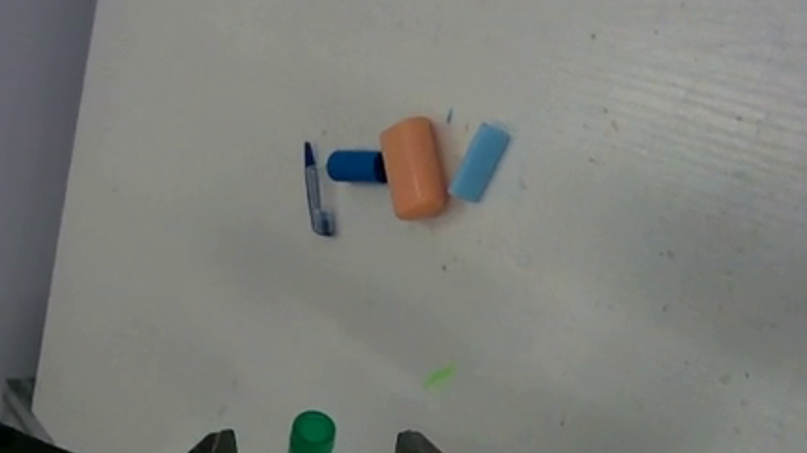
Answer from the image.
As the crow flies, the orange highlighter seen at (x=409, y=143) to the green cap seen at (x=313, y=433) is 0.184 metres.
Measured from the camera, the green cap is 0.153 metres away.
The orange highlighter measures 0.023 metres across.
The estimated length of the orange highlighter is 0.042 metres.
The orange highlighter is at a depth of 0.306 metres.
